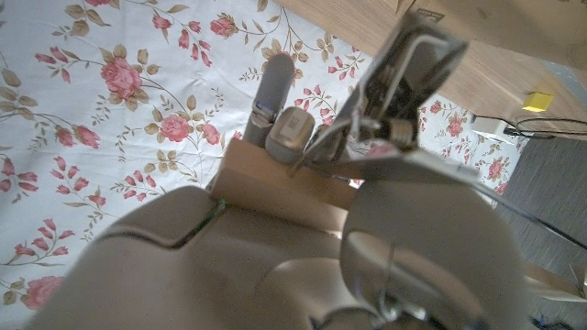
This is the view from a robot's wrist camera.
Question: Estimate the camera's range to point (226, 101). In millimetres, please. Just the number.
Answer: 418

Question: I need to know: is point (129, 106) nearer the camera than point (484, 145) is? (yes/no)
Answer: Yes.

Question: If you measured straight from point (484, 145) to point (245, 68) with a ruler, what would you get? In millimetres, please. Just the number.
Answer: 871

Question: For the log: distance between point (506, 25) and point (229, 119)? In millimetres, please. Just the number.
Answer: 408

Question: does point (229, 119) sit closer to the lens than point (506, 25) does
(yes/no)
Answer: No.

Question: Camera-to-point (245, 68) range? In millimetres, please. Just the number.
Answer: 409

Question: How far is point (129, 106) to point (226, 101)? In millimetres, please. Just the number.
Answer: 168

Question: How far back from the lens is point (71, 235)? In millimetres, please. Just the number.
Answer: 410

